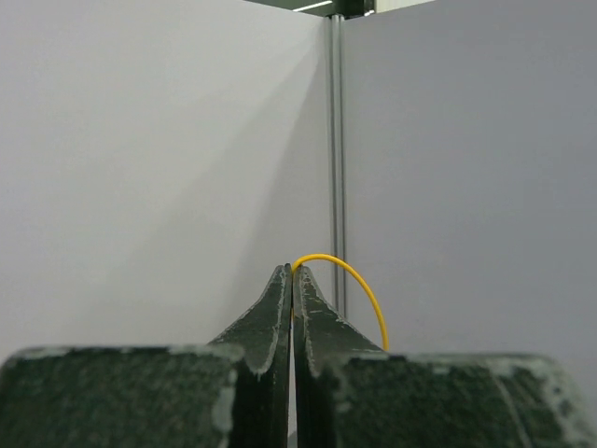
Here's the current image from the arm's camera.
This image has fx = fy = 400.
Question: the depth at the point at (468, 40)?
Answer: ~0.721 m.

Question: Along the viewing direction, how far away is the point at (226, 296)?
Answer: ~0.758 m.

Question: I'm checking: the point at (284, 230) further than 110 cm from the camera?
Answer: No.

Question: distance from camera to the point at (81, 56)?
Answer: ~0.522 m.

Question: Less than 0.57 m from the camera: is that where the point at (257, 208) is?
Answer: No.

